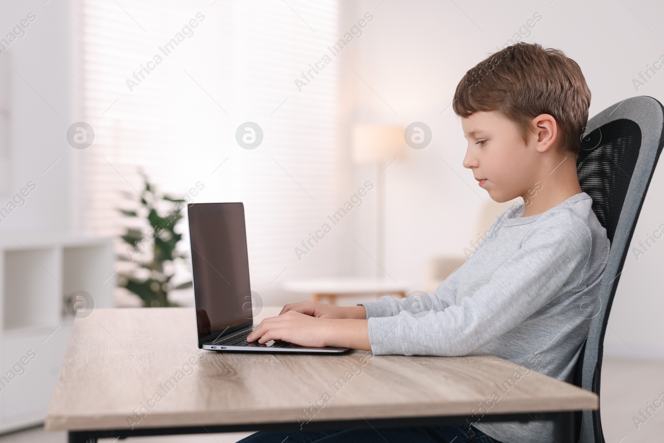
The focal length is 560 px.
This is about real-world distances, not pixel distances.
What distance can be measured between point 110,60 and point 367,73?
237 cm

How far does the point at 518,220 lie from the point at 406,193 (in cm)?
385

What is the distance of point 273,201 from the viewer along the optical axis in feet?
14.9

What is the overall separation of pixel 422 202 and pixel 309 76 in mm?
1456

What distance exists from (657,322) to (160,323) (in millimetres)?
3852

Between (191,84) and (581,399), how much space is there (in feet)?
12.4

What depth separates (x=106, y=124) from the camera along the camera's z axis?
11.5ft

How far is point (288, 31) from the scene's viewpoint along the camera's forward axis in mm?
4662

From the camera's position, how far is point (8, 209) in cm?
295

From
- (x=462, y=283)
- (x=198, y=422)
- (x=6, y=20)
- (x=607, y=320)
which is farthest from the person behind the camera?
(x=6, y=20)

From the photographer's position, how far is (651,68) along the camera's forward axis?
3.93m

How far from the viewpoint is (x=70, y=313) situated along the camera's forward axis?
2854mm

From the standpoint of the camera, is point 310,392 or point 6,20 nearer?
point 310,392

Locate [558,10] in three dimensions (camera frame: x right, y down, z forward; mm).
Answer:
(1675, -1563, 4143)

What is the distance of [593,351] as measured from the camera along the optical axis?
0.88m

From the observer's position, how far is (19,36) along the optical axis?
3032 millimetres

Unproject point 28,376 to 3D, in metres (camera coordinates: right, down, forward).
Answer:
(-1.36, 0.69, 2.52)

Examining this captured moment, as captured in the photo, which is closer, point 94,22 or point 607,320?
point 607,320

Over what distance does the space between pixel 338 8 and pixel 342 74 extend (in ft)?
1.95

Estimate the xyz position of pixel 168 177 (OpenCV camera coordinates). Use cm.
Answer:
(-112, -30, 386)

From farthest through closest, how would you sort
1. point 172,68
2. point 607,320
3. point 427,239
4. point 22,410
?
point 427,239 > point 172,68 > point 22,410 > point 607,320

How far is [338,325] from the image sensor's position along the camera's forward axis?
90 centimetres

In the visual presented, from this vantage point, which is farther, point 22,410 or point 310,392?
point 22,410
